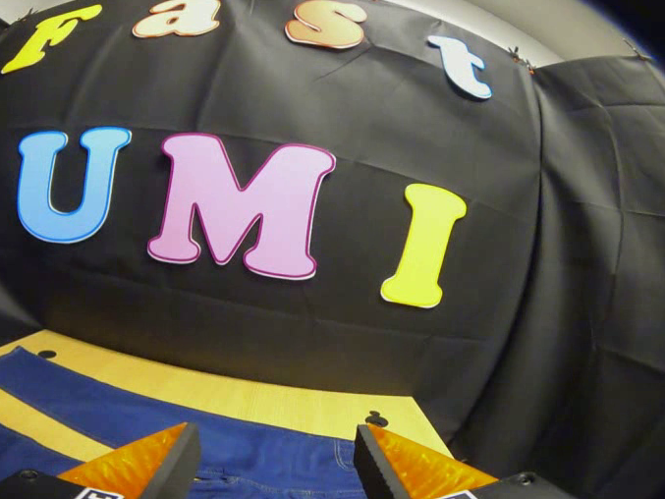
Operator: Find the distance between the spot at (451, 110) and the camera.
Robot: 0.689 m
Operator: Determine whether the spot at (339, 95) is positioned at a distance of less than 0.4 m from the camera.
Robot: nope
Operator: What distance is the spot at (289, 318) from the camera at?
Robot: 0.647 m
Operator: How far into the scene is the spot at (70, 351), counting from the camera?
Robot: 0.527 m
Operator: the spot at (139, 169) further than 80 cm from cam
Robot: nope
